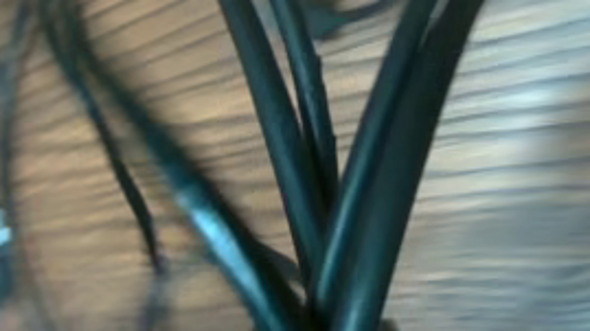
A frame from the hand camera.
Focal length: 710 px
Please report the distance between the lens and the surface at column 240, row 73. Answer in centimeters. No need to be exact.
Roughly 24 cm.
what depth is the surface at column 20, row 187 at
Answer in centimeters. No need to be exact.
Roughly 31 cm.
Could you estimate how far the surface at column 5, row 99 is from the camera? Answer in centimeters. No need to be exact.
Roughly 30 cm.
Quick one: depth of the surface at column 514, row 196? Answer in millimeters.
Roughly 201 mm.
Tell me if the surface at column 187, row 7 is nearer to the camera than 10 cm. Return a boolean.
False
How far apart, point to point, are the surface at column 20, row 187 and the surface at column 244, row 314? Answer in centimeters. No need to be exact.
Roughly 11 cm.
